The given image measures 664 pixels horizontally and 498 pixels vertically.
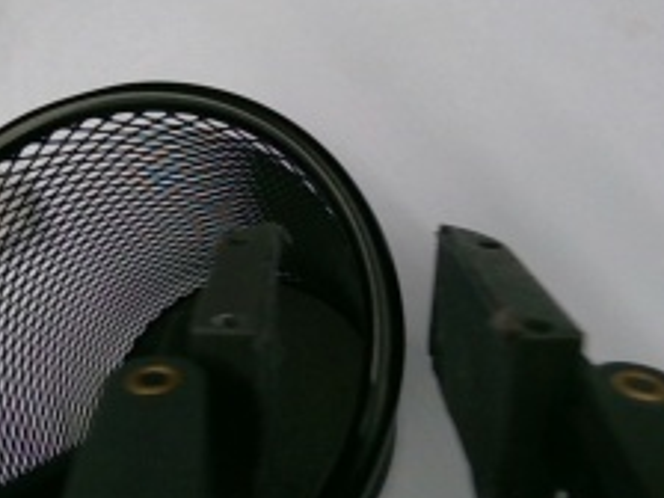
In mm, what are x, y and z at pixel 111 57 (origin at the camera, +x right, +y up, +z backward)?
(-84, 73, -238)

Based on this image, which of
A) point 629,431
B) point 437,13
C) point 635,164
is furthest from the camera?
point 437,13

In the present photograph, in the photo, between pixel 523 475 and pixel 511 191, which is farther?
pixel 511 191

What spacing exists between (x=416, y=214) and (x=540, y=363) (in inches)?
5.17

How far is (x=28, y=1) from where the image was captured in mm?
254

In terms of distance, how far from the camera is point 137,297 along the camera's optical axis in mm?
188

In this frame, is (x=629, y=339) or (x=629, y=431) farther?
(x=629, y=339)

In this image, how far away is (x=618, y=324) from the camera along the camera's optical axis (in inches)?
7.34

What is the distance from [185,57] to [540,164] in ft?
0.430

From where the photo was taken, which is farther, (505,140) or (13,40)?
(13,40)

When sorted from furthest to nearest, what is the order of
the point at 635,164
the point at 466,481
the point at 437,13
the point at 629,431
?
the point at 437,13
the point at 635,164
the point at 466,481
the point at 629,431

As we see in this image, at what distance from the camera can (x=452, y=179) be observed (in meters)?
0.207

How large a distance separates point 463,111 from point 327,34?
0.058m

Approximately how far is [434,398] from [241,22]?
151 millimetres

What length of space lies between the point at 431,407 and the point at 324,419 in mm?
30

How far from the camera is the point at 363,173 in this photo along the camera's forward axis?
21.1cm

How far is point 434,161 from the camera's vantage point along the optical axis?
21.0 cm

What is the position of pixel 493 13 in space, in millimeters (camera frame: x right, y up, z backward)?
(57, 83, -228)

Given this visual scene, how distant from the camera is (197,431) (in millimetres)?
64

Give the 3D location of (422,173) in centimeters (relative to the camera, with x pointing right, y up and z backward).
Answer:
(2.9, 2.4, -20.9)

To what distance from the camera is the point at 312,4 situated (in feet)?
0.775

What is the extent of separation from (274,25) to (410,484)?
0.535 feet

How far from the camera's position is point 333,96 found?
0.222m
